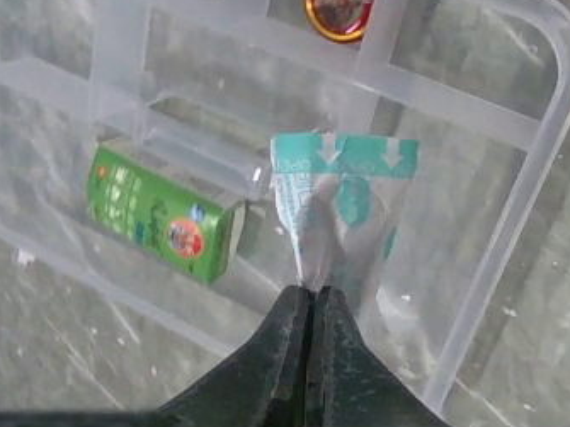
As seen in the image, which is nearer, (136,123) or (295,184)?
(295,184)

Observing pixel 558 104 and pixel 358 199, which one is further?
pixel 558 104

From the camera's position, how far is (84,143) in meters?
0.282

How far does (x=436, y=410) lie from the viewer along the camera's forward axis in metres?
0.246

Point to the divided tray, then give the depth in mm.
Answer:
(552,102), 185 mm

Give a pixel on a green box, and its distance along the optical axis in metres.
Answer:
(157,213), 0.245 metres

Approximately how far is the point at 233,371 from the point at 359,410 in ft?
0.073

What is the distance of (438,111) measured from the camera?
20.6 centimetres

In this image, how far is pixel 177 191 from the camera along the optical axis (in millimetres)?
239

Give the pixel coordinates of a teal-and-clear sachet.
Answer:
(344, 174)

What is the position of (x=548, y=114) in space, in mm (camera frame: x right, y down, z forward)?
(76, -29, 186)

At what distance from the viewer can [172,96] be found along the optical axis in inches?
9.94

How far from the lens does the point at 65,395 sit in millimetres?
353

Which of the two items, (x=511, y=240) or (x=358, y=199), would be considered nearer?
(x=358, y=199)

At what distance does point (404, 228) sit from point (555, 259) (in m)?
0.051

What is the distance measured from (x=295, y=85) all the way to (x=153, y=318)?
0.130m

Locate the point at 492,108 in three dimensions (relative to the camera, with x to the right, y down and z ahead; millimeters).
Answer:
(63, -32, 198)

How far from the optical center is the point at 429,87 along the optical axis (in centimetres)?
20.5

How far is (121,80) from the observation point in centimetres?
26.1
